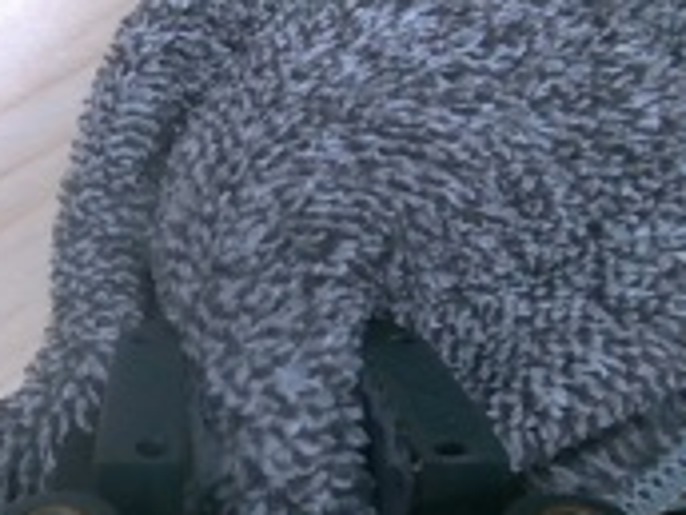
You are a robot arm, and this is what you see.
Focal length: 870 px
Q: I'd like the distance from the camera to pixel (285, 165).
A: 99 mm.
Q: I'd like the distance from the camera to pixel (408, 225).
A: 101 mm.
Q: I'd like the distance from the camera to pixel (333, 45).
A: 109 mm.
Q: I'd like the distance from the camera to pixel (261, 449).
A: 82 mm.
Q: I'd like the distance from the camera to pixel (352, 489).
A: 80 mm.
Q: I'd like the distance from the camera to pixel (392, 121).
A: 104 mm.
